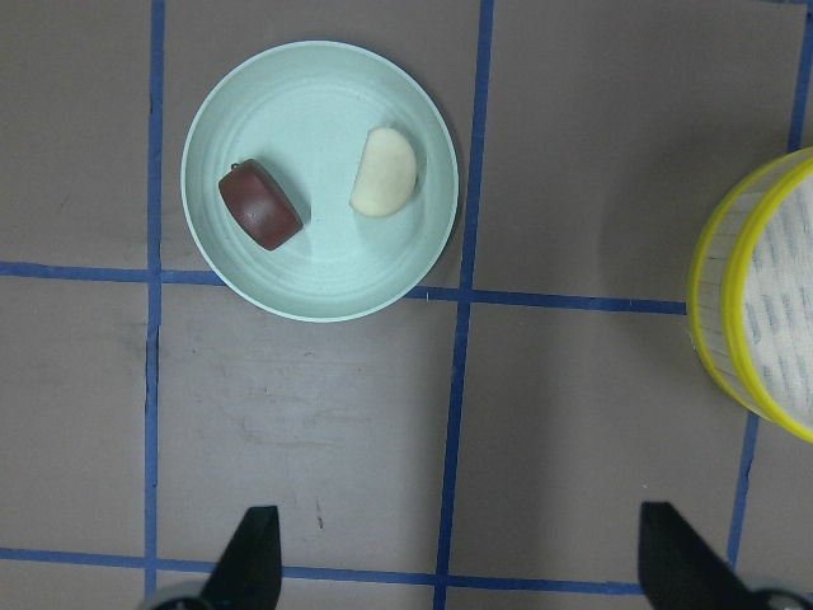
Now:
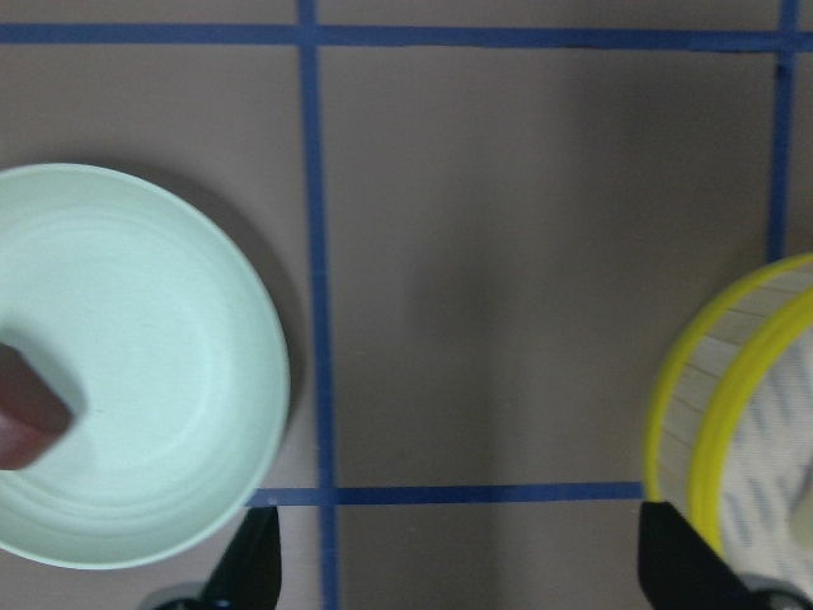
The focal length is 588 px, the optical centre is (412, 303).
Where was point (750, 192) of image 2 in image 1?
[779, 100]
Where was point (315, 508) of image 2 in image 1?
[456, 303]
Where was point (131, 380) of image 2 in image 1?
[342, 200]
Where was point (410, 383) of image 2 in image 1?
[531, 218]
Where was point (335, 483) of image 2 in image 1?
[473, 286]
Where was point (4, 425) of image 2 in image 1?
[272, 213]
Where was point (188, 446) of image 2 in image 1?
[375, 250]
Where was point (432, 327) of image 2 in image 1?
[550, 179]
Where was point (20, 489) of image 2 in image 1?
[259, 270]
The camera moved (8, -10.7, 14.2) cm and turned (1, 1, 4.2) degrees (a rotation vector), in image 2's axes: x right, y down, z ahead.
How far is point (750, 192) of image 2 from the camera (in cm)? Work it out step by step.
In image 1: (779, 100)
Lens distortion: small
Without the rotation = (779, 100) rotated by (-1, -1, -4.2) degrees = (748, 88)
Disparity in y = 88 − 192 = -104 px
Pixels from centre = 88 − 303 = -215 px
Depth = (focal length × move down − pixels from centre × move ahead) / disparity = (588 × (-10.7) − (-215) × 14.2) / (-104) = (-6291.6 − (-3053)) / (-104) = -3238.6 / (-104) = 31.1 cm
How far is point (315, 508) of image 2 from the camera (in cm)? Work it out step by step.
In image 1: (456, 303)
Lens distortion: small
Without the rotation = (456, 303) rotated by (-1, -1, -4.2) degrees = (446, 310)
Disparity in y = 310 − 508 = -198 px
Pixels from centre = 310 − 303 = 7 px
Depth = (focal length × move down − pixels from centre × move ahead) / disparity = (588 × (-10.7) − 7 × 14.2) / (-198) = (-6291.6 − 99.4) / (-198) = -6391 / (-198) = 32.3 cm
